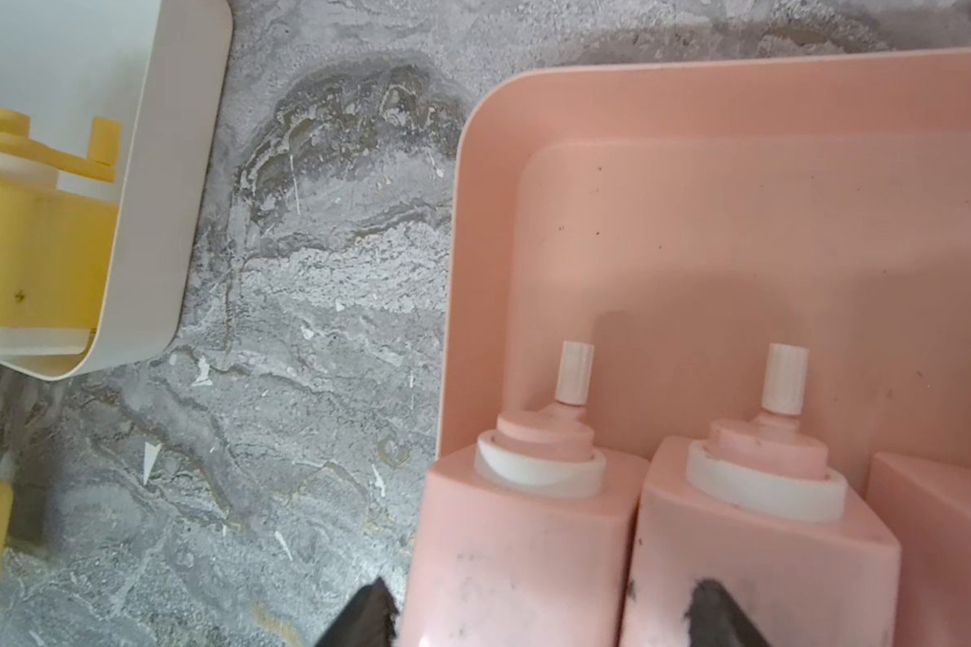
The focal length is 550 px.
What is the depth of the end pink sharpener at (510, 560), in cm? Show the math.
Physical span ≈ 5.1 cm
Edge pixels: (414, 545), (624, 579)
Span in pixels = √((624 − 414)² + (579 − 545)²) = 213 px
Depth = focal length × physical span / span in pixels = 550 × 5.1 / 213 = 13.2 cm
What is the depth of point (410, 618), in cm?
13.6
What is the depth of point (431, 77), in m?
0.232
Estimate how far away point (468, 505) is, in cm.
13.1
